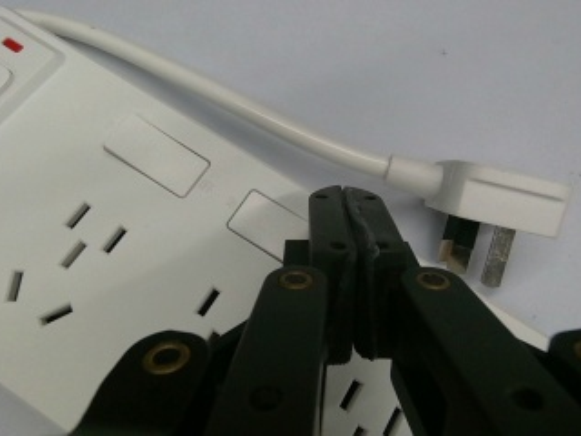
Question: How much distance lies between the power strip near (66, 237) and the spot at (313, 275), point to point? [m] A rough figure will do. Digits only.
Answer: 0.08

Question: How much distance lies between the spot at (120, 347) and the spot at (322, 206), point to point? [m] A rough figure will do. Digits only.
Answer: 0.06

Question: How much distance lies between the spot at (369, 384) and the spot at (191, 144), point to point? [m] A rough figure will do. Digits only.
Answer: 0.08

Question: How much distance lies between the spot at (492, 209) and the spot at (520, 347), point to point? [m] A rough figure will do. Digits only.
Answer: 0.06

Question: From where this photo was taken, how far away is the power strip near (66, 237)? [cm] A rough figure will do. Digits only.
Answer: 11

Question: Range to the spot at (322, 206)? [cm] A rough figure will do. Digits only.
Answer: 9

